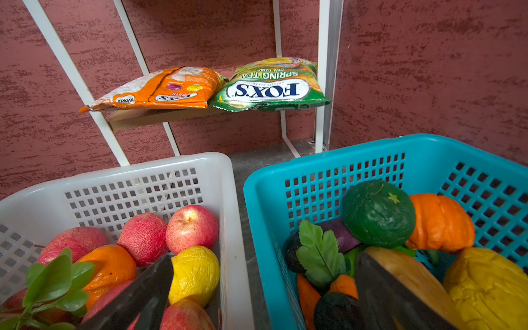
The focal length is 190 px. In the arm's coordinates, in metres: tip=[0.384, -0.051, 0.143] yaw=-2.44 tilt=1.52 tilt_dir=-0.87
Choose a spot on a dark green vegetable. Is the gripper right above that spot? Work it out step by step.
Dark green vegetable: pixel (378, 208)
Where the gripper would land: (264, 296)
Gap right in the image ~ 0.111 m
Gap up in the image ~ 0.077 m
Image right, in the arm's axes = (cos(yaw), sin(yaw)) = (cos(-2.44), sin(-2.44)) = (-0.764, -0.645)
Image up, in the arm's axes = (-sin(yaw), cos(yaw)) = (0.645, -0.764)
Move = gap right * image right + gap up * image up = 0.111 * (-0.764, -0.645) + 0.077 * (0.645, -0.764) = (-0.035, -0.130) m
Goal = tip + move = (0.384, -0.051) + (-0.035, -0.130) = (0.349, -0.181) m
Distance to move = sqrt((-0.035)**2 + (-0.130)**2) = 0.135 m
Lined up (within 0.02 m)? 0.135 >= 0.02, so no
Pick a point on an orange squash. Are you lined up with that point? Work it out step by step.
Orange squash: pixel (444, 230)
Where the gripper would land: (264, 296)
Gap right in the image ~ 0.175 m
Gap up in the image ~ 0.067 m
Image right, in the arm's axes = (cos(yaw), sin(yaw)) = (cos(-2.44), sin(-2.44)) = (-0.764, -0.645)
Image up, in the arm's axes = (-sin(yaw), cos(yaw)) = (0.645, -0.764)
Move = gap right * image right + gap up * image up = 0.175 * (-0.764, -0.645) + 0.067 * (0.645, -0.764) = (-0.090, -0.164) m
Goal = tip + move = (0.384, -0.051) + (-0.090, -0.164) = (0.294, -0.215) m
Distance to move = sqrt((-0.090)**2 + (-0.164)**2) = 0.187 m
Lined up (within 0.02 m)? 0.187 >= 0.02, so no
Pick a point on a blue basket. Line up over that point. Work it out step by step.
Blue basket: pixel (294, 191)
Where the gripper would land: (264, 296)
Gap right in the image ~ 0.036 m
Gap up in the image ~ 0.120 m
Image right, in the arm's axes = (cos(yaw), sin(yaw)) = (cos(-2.44), sin(-2.44)) = (-0.764, -0.645)
Image up, in the arm's axes = (-sin(yaw), cos(yaw)) = (0.645, -0.764)
Move = gap right * image right + gap up * image up = 0.036 * (-0.764, -0.645) + 0.120 * (0.645, -0.764) = (0.050, -0.115) m
Goal = tip + move = (0.384, -0.051) + (0.050, -0.115) = (0.434, -0.166) m
Distance to move = sqrt(0.050**2 + (-0.115)**2) = 0.125 m
Lined up before moving (within 0.02 m)? 0.125 >= 0.02, so no
